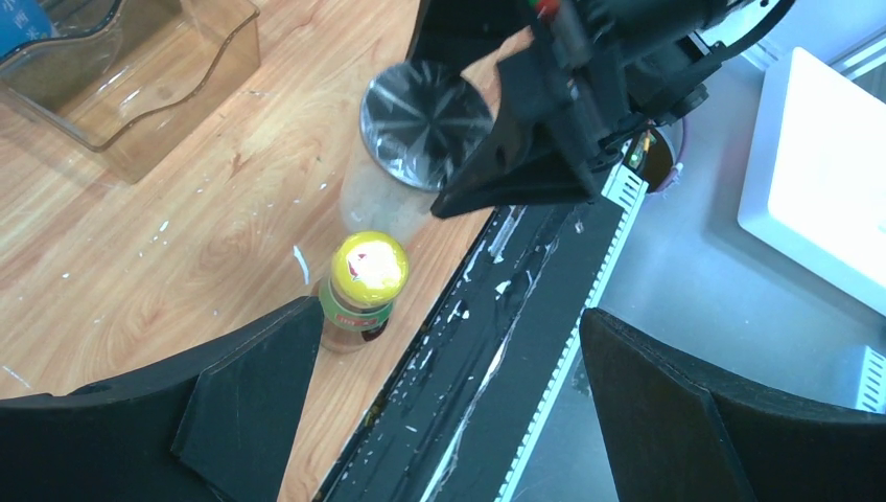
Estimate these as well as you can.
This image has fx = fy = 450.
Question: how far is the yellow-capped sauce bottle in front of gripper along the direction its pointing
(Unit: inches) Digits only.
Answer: 1.2

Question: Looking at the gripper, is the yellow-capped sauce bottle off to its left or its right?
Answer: left

